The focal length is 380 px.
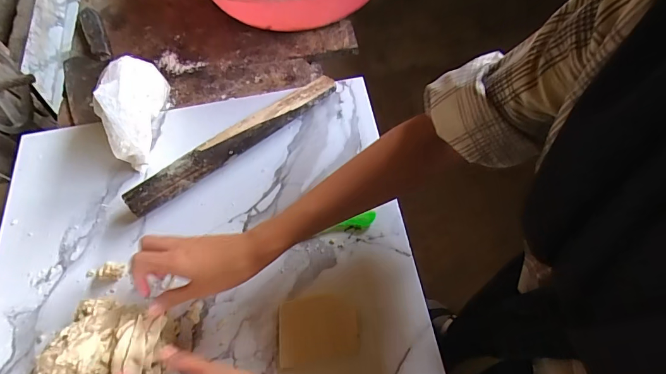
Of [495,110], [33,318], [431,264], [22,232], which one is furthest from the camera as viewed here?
[431,264]

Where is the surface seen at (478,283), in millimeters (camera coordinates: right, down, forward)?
(519, 345, 1366)

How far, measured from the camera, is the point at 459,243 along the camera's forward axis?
1.365 meters

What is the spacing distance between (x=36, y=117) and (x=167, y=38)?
1.857 feet

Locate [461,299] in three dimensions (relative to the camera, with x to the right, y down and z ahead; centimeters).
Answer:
(45.5, 39.9, 135.2)

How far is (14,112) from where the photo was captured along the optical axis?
0.815 meters

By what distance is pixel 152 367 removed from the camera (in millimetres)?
366

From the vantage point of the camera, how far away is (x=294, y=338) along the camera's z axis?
40.2 cm

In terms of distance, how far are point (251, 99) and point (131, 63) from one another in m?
0.161

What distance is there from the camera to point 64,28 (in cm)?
189.7

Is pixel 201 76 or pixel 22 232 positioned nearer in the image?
pixel 22 232

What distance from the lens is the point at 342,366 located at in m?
0.393

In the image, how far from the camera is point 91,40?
0.618 meters

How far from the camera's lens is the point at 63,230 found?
1.564ft

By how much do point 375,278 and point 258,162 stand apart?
21.3cm

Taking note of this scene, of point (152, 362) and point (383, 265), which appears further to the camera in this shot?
point (383, 265)

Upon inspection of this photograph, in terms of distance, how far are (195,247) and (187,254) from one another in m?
0.010

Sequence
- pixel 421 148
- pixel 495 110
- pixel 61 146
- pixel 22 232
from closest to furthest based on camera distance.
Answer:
1. pixel 495 110
2. pixel 421 148
3. pixel 22 232
4. pixel 61 146

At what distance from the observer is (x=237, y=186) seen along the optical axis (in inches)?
19.36

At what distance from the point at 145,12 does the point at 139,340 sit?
57.1 centimetres

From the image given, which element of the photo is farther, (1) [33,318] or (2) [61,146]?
(2) [61,146]

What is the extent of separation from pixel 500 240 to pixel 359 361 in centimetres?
113.6

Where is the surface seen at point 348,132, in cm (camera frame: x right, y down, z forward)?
(2.1, -7.5, 52.8)
